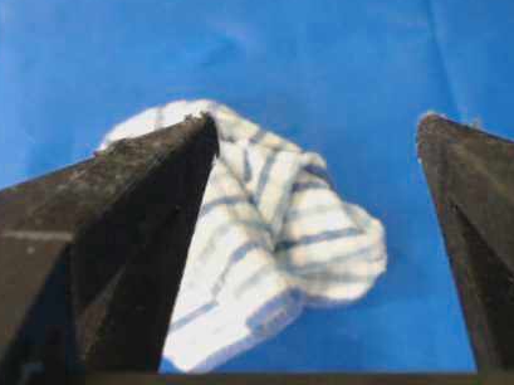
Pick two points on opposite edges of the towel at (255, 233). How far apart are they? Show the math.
Physical span ≈ 11.6 cm
Edge pixels: (216, 102), (284, 329)
Span in the image = √((284 − 216)² + (329 − 102)²) = 237 px
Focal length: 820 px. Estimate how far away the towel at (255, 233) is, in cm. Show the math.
Distance from the camera = focal length × physical span ÷ span in the image = 820 × 11.6 ÷ 237 = 40.1 cm
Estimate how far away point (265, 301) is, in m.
0.362
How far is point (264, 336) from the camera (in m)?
0.386
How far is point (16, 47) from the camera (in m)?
0.506
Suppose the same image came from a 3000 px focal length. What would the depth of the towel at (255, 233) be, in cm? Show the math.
Distance from the camera = focal length × physical span ÷ span in the image = 3000 × 11.6 ÷ 237 = 146.8 cm
